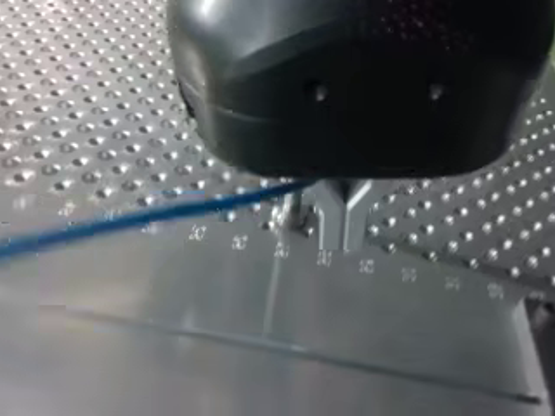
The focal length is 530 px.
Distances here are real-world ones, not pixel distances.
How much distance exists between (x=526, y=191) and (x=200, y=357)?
21.5 centimetres

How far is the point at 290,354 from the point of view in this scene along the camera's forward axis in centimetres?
20.0

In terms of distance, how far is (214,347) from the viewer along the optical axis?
0.650ft

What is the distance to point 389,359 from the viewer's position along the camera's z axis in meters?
0.203

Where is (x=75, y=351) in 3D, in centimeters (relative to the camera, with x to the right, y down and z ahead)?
(-7.2, 5.1, 19.1)

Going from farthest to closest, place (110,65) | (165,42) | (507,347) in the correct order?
(165,42) → (110,65) → (507,347)

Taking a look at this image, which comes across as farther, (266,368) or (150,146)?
(150,146)

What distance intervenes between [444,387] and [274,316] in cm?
7.1

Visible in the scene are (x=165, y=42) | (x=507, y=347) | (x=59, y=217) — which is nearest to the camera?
(x=507, y=347)

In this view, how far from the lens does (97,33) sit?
390mm

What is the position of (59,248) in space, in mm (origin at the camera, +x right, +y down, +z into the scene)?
(-92, 17, 227)

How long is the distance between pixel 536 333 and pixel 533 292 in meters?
0.031

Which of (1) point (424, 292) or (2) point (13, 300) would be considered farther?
(1) point (424, 292)

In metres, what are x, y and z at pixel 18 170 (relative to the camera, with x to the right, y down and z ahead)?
(-0.126, -0.018, 0.263)

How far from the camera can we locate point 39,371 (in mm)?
183

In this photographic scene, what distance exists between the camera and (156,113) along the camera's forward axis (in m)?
0.322

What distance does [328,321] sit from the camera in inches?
8.41

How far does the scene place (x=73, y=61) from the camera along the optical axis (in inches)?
13.93

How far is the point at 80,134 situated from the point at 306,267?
14.8 centimetres

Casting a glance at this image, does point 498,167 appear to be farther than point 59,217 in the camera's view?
Yes

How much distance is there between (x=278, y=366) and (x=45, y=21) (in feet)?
1.058

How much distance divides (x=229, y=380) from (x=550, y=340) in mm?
133

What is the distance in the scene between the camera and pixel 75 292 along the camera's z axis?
0.211 meters
